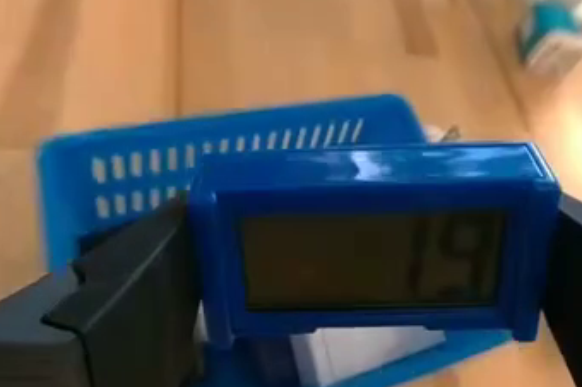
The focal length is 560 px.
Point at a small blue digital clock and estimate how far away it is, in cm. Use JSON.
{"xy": [355, 237], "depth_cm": 9.4}
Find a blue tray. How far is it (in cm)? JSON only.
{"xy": [112, 170], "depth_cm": 21.1}
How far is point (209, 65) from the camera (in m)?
0.308
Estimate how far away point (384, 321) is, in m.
0.100
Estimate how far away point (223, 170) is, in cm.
9.6
